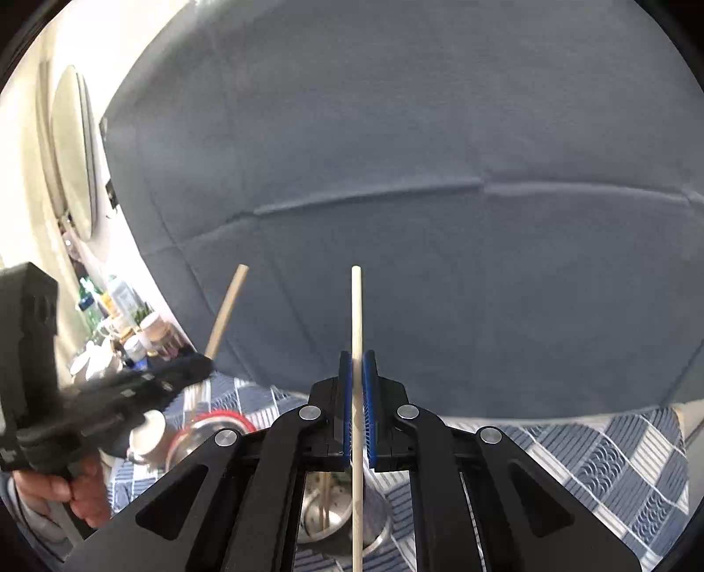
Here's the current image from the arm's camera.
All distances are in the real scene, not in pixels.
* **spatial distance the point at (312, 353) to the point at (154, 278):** 38 cm
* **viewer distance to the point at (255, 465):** 6 cm
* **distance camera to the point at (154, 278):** 45 cm
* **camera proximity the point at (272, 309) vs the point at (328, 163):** The point at (328, 163)
